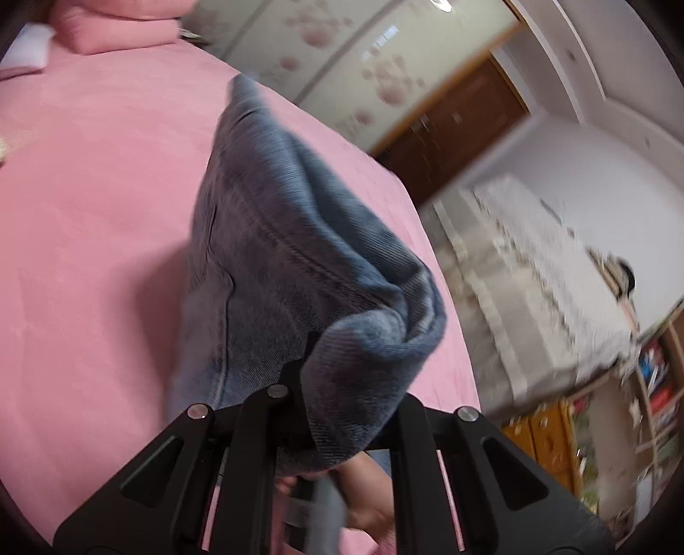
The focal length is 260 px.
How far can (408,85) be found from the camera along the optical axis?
5.324ft

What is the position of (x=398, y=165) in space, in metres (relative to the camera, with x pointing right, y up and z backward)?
(0.697, 1.266, -2.792)

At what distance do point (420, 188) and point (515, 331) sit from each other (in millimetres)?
2231

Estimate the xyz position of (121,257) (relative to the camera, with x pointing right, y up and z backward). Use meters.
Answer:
(-0.264, 0.021, -0.242)

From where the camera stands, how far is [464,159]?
264.9 cm

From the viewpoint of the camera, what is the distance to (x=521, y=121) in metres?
2.190

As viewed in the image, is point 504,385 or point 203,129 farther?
point 504,385

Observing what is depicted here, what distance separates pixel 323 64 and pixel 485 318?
6.867 feet

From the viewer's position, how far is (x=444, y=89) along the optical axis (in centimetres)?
162.0

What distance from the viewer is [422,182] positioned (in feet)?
9.510

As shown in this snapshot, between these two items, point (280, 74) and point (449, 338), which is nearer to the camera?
point (449, 338)

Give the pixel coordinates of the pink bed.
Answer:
(86, 214)

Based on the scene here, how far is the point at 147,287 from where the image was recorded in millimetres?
254

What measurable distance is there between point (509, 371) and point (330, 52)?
2399mm

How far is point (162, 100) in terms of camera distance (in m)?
0.425

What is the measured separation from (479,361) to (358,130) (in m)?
1.907

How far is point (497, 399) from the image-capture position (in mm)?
1080

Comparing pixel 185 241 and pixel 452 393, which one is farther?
pixel 452 393
